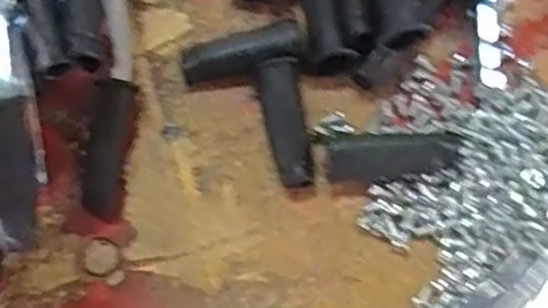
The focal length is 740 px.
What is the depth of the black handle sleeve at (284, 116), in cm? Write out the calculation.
Endpoints: (274, 58), (296, 190)
True size: about 6.5 cm
Apparent size = sqrt((296 - 274)^2 + (190 - 58)^2) = 134 px
Depth = focal length * true size / apparent size = 740 * 6.5 / 134 = 35.9 cm
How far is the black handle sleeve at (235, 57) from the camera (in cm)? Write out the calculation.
Endpoints: (181, 72), (306, 39)
True size: about 6.4 cm
Apparent size = sqrt((306 - 181)^2 + (72 - 39)^2) = 129 px
Depth = focal length * true size / apparent size = 740 * 6.4 / 129 = 36.7 cm
